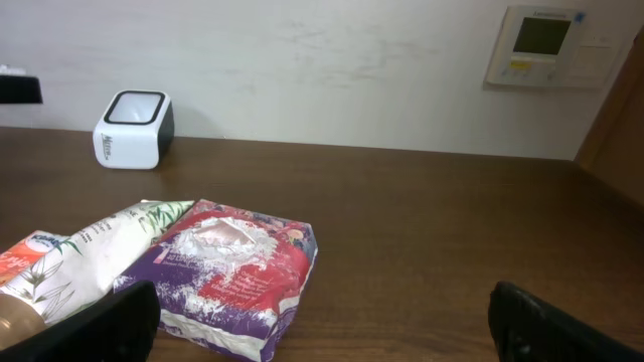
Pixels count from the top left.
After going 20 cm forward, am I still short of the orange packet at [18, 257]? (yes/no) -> No
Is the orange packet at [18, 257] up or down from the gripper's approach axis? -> Down
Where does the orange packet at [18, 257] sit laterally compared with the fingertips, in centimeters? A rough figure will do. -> Left: 27 cm
